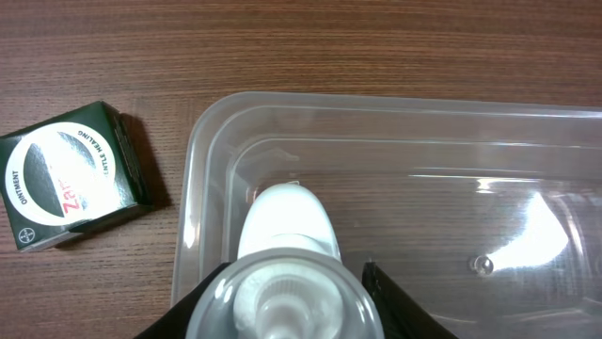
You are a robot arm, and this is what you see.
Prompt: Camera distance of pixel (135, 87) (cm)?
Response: 20 centimetres

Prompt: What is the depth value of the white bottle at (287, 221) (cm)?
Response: 9 centimetres

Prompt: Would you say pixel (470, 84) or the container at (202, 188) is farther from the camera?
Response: Pixel (470, 84)

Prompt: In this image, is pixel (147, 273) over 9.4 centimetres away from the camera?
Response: Yes

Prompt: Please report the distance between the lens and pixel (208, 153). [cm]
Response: 9 centimetres

